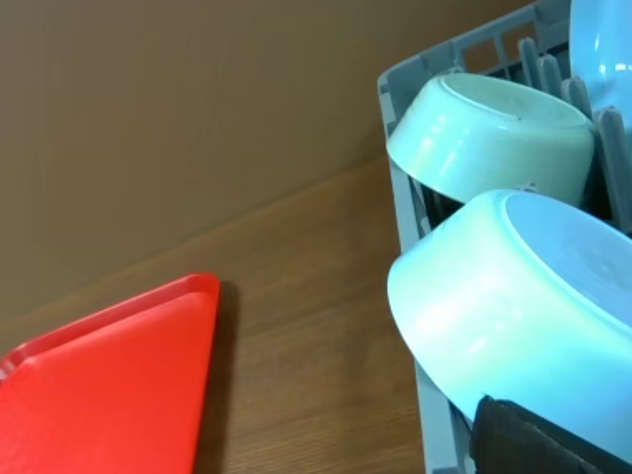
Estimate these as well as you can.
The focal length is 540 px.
Need to know if the surface at <544, 388> is further from the camera than the surface at <275, 52>.
Answer: No.
Need to know if the surface at <629, 232> is further from the camera than the surface at <183, 293>.
Answer: No.
how far the surface at <544, 388> from the surface at <275, 52>
Answer: 45.6 centimetres.
Taking depth into account, what's the distance between the surface at <95, 65> and the surface at <227, 77>?
Answer: 14.0 centimetres.
Report the depth value at the surface at <464, 29>.
Answer: 56.0 centimetres.
Is the separation between the surface at <227, 77> and the camera under 75 centimetres?
Answer: Yes.
How far do you reckon the surface at <464, 29> is from the surface at <629, 232>?
Answer: 30.7 centimetres.
Camera distance of the surface at <95, 65>?
Answer: 53.6 centimetres.
